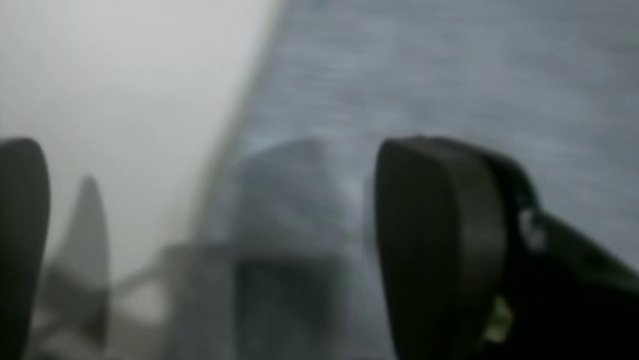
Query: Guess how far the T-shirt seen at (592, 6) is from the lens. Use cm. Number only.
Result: 16.9
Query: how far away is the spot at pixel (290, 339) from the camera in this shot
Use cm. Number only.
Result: 15.7
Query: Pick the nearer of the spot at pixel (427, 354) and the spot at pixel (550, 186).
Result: spot at pixel (427, 354)
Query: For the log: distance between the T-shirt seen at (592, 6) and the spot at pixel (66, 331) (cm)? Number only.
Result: 16.7
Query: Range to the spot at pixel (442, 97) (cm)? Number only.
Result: 16.2
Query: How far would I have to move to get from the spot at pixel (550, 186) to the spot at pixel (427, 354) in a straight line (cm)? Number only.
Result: 9.9
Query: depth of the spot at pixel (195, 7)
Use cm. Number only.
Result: 14.4
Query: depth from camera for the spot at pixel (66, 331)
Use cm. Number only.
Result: 14.7
